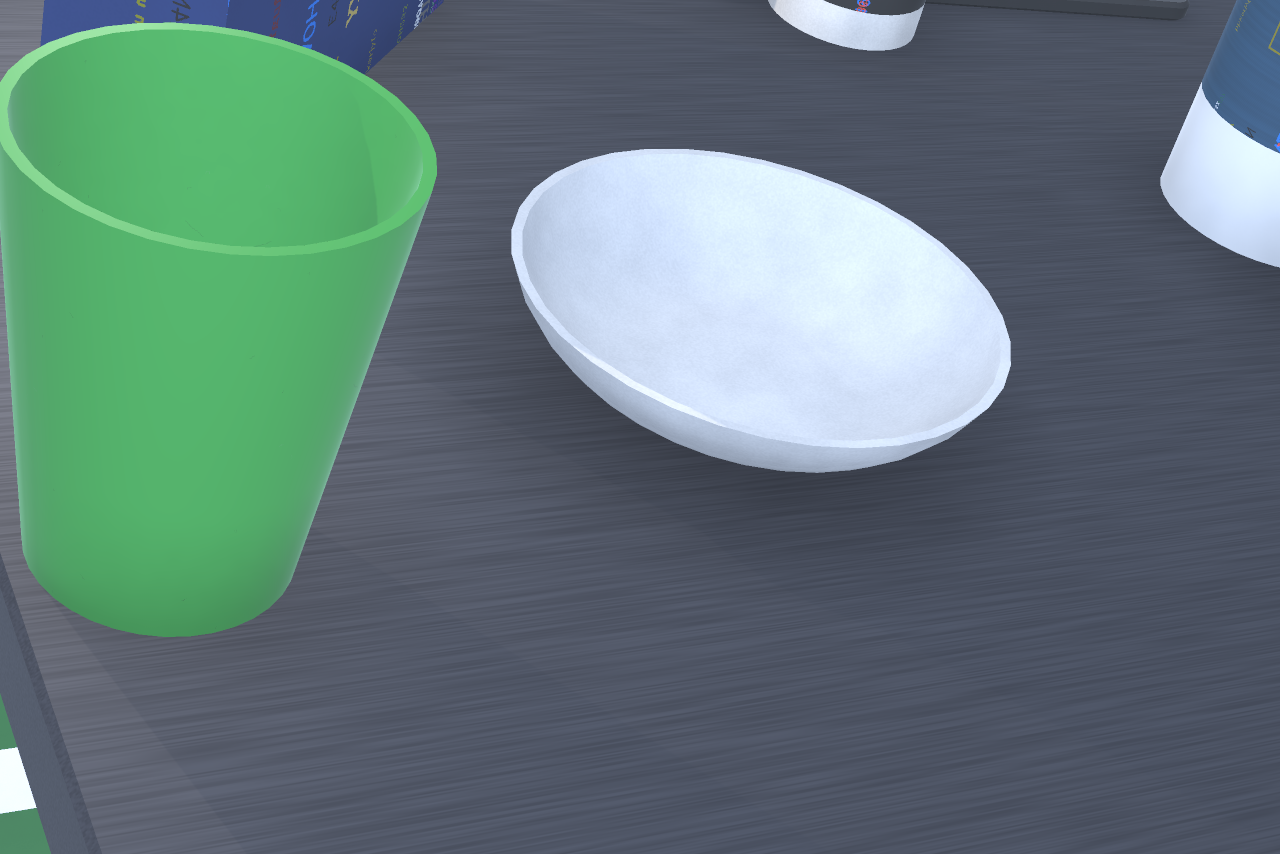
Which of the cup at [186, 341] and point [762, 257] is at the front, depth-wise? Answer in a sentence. Of the cup at [186, 341] and point [762, 257], nearest the camera position is the cup at [186, 341].
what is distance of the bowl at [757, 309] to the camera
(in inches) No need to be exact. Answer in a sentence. Judging by eye, the bowl at [757, 309] is 26 in from the camera.
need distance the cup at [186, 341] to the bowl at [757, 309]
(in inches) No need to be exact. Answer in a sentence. Between the cup at [186, 341] and the bowl at [757, 309], the distance is 10 in.
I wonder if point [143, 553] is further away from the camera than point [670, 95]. Nope.
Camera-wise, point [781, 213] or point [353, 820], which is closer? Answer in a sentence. Of point [781, 213] and point [353, 820], the shallower in depth is point [353, 820].
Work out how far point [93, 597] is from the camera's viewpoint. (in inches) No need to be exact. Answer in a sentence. The camera sees point [93, 597] at a depth of 20 in.
